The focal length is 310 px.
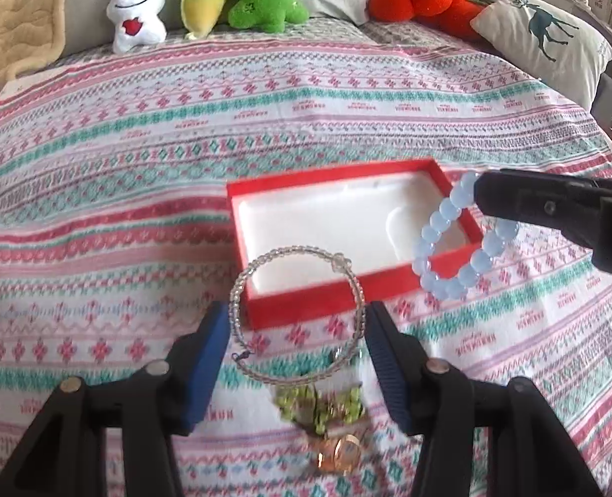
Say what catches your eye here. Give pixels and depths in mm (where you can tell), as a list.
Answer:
- blue bracelet [463, 242]
- red box [333, 172]: 231 mm
- clear bracelet [296, 312]

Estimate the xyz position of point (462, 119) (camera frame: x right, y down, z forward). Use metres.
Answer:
(0.236, -0.189, 0.385)

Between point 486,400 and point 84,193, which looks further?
point 84,193

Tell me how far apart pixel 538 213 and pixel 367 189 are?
0.163 m

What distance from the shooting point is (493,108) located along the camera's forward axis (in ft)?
1.295

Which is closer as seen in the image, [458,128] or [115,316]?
[115,316]

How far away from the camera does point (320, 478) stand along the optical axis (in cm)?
15.7

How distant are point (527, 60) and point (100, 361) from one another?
3.159 ft

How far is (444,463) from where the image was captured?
4.7cm

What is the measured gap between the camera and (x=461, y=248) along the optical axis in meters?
0.199

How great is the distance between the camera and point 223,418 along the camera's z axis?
0.549 feet

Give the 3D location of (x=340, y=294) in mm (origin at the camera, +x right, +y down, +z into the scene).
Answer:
(22, 29, 195)

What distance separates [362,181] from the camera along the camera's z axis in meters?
0.243

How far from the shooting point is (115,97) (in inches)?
12.48

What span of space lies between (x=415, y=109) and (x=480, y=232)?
25.2cm

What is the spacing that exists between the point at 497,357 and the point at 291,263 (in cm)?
18.6

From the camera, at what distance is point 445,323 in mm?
224

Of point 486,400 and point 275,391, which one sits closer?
point 486,400
